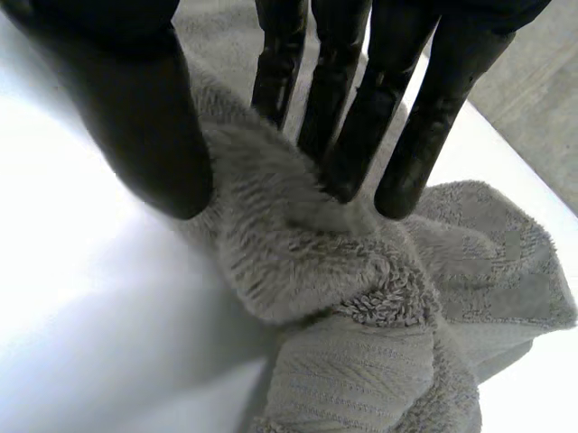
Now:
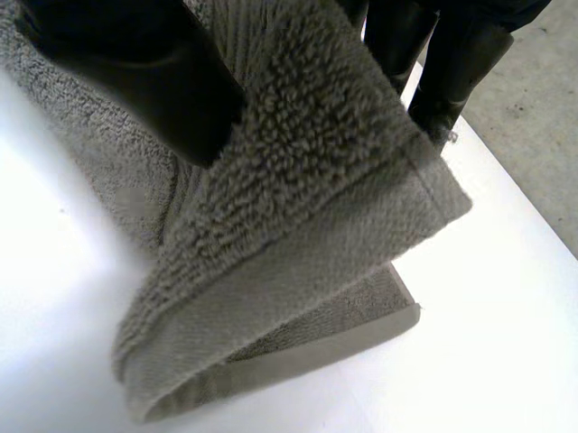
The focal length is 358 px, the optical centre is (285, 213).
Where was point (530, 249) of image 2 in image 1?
out of view
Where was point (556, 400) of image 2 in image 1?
out of view
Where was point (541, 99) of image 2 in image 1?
out of view
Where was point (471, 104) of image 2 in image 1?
[568, 180]
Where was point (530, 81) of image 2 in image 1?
out of view
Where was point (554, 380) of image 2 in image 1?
out of view
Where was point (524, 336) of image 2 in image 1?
out of view
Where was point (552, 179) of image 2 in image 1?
out of view
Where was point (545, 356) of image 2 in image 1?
out of view
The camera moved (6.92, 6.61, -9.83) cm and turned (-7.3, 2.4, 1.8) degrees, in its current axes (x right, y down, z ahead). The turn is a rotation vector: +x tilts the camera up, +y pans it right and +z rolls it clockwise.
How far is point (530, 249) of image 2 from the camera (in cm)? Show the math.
Same point in image 1: out of view, so can't triangulate
Depth by eye ≈ 53.2 cm
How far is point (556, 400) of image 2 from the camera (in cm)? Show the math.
Same point in image 1: out of view, so can't triangulate
Depth by eye ≈ 35.9 cm
